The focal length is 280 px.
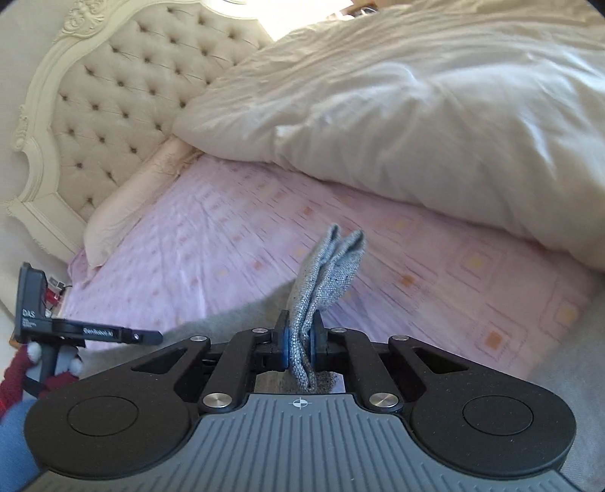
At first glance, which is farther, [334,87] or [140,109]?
[140,109]

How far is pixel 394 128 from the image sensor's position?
217 mm

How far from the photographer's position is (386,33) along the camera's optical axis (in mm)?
488

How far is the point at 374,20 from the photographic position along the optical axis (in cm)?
58.9

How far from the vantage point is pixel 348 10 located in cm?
120.6

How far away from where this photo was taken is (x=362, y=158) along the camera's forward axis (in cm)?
25.1

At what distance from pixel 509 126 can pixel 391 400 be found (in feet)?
0.587

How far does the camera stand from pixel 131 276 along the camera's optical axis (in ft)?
1.759

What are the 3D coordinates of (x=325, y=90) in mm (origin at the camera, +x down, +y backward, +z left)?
(-230, -356, -35)

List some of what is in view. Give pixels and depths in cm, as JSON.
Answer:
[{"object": "bulky cream duvet", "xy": [416, 113], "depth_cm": 19.8}, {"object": "pillow", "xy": [128, 200], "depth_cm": 85.5}, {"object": "grey pants", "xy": [324, 273], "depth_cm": 14.6}, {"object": "tufted cream headboard", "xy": [113, 94], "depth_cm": 90.5}]

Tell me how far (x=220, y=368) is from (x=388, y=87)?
0.305m

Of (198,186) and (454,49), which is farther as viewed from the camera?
(198,186)

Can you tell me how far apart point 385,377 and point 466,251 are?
160 millimetres

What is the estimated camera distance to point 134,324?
39.4cm

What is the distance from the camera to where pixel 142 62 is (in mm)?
907

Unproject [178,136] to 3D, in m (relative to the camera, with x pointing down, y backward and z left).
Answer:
(-0.414, -0.895, 0.441)

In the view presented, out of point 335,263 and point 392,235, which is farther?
point 392,235

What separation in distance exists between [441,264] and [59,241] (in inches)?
61.27
